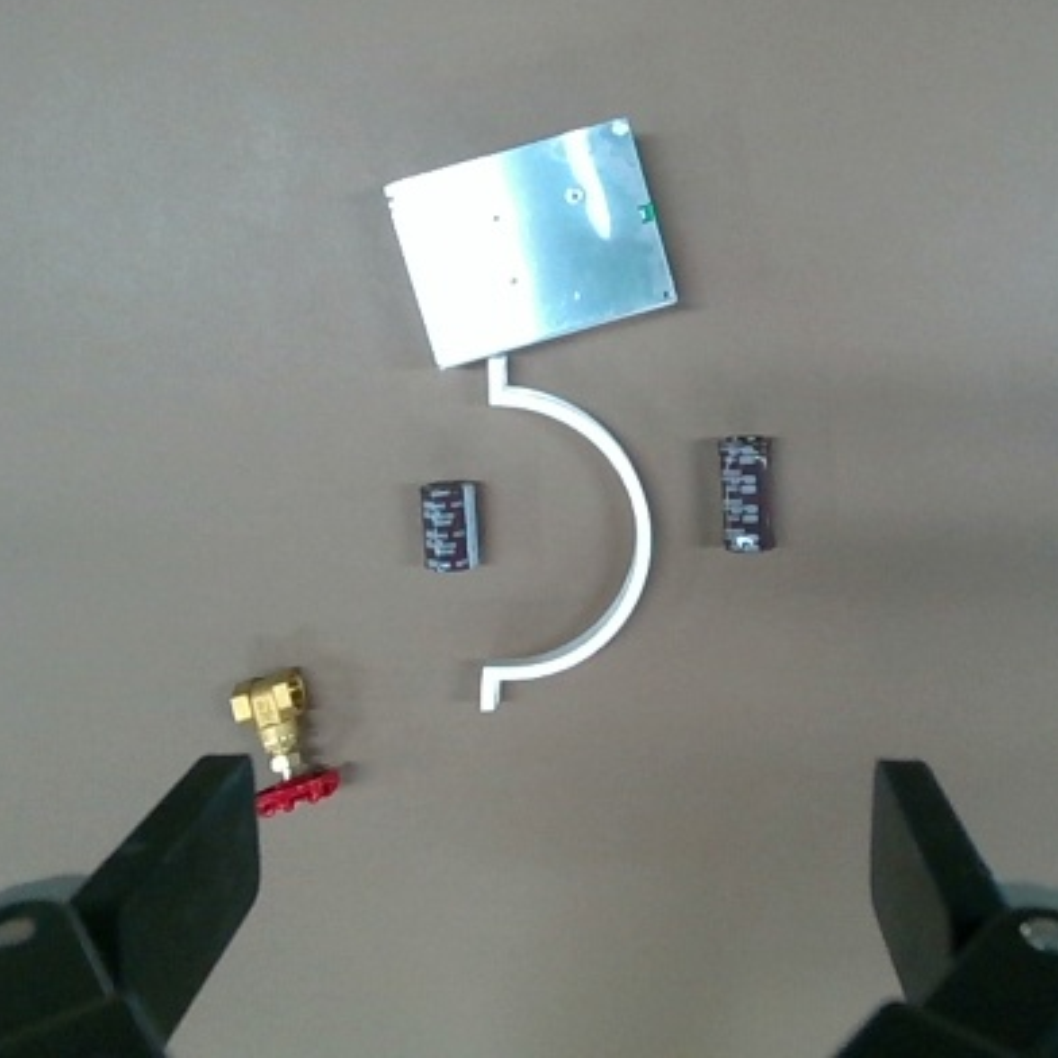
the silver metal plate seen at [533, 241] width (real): 129 mm
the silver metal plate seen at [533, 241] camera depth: 539 mm
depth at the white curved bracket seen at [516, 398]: 564 mm
